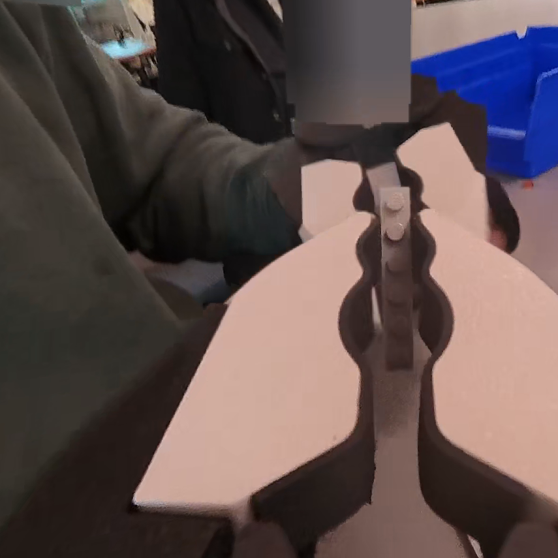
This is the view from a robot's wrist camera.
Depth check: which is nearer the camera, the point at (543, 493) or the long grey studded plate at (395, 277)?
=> the point at (543, 493)
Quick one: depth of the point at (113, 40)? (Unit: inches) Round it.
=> approximately 179 in
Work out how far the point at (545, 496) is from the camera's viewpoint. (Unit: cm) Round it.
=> approximately 6 cm
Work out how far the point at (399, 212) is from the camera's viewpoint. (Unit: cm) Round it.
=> approximately 13 cm
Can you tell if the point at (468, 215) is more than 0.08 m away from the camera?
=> yes
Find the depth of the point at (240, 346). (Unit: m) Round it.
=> approximately 0.09 m
